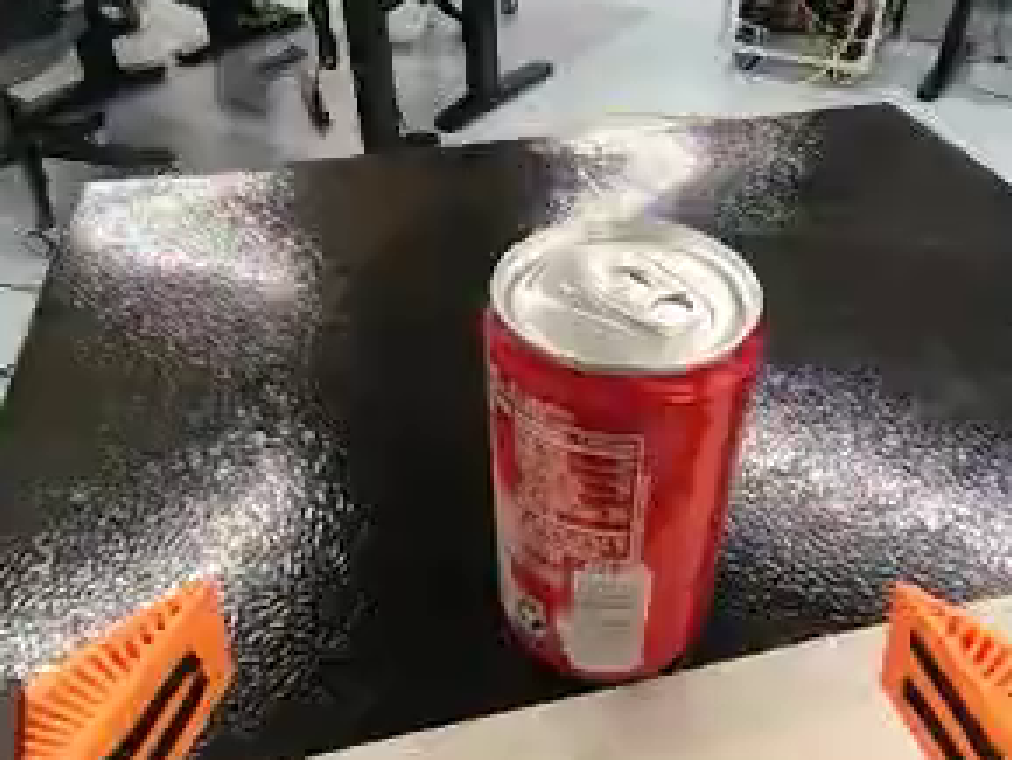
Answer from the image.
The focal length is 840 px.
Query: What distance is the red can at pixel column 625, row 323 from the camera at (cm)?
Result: 16.1 cm
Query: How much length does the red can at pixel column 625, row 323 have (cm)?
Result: 11.3 cm
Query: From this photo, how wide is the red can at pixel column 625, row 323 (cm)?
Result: 5.3 cm
